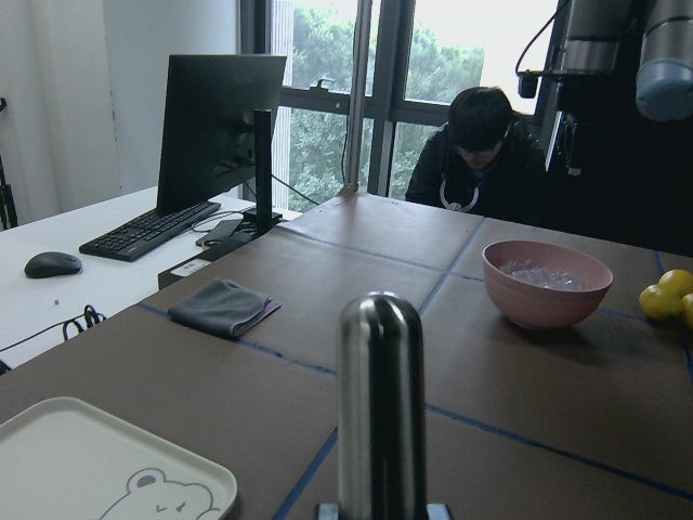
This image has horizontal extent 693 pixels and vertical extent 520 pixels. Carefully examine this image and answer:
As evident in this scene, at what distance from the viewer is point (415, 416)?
11.7 cm

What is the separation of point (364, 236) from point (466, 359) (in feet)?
1.584

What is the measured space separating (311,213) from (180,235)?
358 millimetres

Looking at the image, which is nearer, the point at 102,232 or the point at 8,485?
the point at 8,485

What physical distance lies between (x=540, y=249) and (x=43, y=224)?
47.77 inches

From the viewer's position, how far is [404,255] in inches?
41.22

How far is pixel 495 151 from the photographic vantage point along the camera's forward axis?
5.593 feet

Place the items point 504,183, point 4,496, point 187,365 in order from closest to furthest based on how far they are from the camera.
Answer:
point 4,496, point 187,365, point 504,183

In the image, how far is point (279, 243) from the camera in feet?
3.467

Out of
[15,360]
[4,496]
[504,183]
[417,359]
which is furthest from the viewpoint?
[504,183]

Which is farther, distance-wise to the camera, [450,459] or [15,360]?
[15,360]

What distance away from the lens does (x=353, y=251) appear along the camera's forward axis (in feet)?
3.438

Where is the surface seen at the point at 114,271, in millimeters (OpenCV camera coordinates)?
(-510, 18, 1103)

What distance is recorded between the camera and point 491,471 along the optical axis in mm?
523

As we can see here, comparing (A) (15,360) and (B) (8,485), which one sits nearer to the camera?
(B) (8,485)

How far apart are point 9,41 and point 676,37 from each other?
2.308m

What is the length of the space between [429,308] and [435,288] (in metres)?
0.082

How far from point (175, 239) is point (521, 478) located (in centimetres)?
102.2

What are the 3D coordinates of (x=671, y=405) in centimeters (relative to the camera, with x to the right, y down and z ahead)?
(41.6, 18.3, 64.2)

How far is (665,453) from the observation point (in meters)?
0.561

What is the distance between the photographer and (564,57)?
0.746m

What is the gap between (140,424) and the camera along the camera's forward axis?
0.551 meters

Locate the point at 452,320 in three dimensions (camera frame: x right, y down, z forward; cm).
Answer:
(16.8, 9.2, 80.8)
